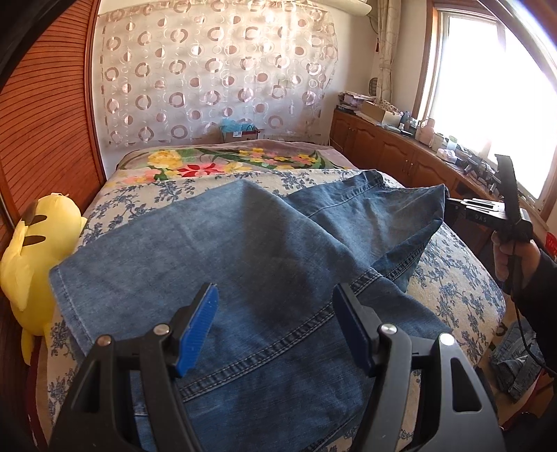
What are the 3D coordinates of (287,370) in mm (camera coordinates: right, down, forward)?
(7, 94, 123)

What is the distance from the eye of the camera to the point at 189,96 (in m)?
1.514

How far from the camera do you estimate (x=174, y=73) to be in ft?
4.322

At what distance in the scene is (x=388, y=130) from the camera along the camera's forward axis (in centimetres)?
146.6

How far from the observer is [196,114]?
1650 millimetres

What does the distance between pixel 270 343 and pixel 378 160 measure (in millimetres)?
1847

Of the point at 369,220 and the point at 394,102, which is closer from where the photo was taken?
the point at 369,220

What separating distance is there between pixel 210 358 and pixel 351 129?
2.189 m

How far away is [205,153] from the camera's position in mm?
1160

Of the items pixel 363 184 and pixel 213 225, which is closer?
pixel 213 225

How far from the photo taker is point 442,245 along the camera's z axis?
310 millimetres

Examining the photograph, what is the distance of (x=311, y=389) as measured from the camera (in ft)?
0.362

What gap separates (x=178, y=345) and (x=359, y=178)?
42.4 cm

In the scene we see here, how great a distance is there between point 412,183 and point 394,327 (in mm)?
1624

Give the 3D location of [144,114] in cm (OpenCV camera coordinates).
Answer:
(-119.4, -106.1, 145.8)

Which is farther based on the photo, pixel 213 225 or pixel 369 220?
pixel 369 220

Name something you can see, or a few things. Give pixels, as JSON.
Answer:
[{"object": "bed", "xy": [463, 288]}, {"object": "yellow plush toy", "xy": [38, 239]}]

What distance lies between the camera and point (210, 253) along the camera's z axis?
0.626 ft
